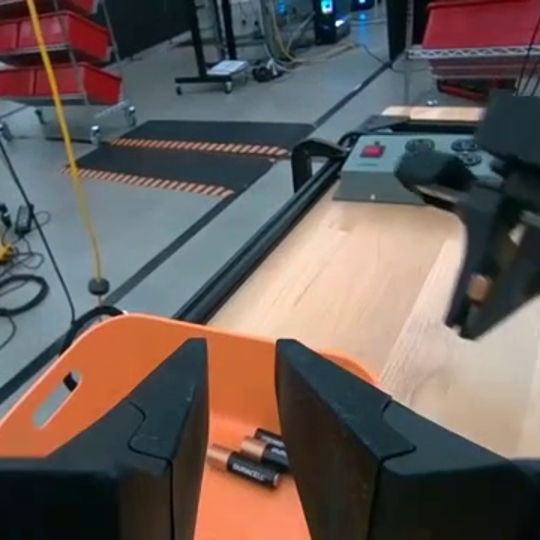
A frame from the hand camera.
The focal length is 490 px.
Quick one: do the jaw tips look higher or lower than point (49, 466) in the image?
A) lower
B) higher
B)
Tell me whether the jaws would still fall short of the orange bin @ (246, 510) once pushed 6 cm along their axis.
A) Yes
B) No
A)
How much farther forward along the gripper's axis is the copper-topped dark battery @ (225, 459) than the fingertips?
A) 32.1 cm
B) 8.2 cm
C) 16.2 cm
C)
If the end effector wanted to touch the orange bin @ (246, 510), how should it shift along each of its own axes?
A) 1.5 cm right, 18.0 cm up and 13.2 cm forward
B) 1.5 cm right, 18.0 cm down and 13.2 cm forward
B)
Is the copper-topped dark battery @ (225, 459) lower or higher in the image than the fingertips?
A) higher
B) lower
B)
